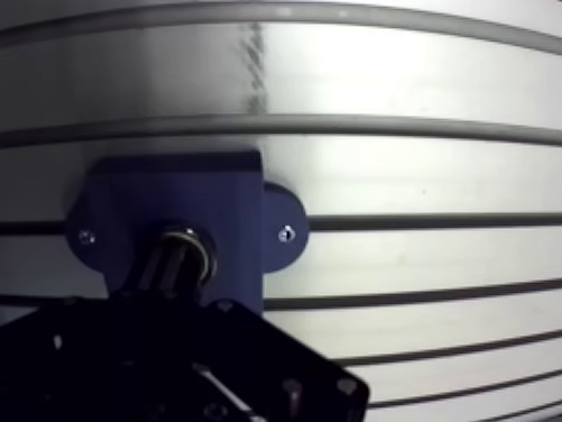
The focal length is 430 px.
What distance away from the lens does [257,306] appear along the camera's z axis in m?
0.200

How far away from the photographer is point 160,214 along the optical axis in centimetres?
17.5

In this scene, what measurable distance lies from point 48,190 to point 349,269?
0.160 meters

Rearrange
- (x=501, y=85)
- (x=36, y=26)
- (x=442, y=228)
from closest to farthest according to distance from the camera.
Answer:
(x=36, y=26), (x=501, y=85), (x=442, y=228)

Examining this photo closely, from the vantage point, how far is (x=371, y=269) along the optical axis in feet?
0.742

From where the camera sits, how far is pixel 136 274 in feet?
0.503

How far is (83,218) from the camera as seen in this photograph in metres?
0.190

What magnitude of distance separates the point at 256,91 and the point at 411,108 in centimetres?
7.1

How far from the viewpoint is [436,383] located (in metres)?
0.278

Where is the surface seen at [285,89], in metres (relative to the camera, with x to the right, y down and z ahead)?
(0.002, -0.052, 0.180)

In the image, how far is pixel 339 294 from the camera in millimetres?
231

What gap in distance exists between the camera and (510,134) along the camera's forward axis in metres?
0.201

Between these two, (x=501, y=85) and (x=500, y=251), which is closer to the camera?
(x=501, y=85)

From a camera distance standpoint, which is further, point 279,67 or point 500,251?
point 500,251

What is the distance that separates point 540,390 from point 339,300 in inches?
9.19

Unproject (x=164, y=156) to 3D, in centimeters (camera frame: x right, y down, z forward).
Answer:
(-5.1, -2.4, 18.4)

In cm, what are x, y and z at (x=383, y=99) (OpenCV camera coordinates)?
(4.6, -5.0, 18.5)

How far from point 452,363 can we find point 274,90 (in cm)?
21.9

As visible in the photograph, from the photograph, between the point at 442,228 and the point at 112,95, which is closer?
the point at 112,95

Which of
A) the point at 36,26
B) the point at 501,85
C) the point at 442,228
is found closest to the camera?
the point at 36,26

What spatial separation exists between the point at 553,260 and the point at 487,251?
0.059 metres

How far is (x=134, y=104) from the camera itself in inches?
6.95

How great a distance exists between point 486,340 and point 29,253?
0.293 meters
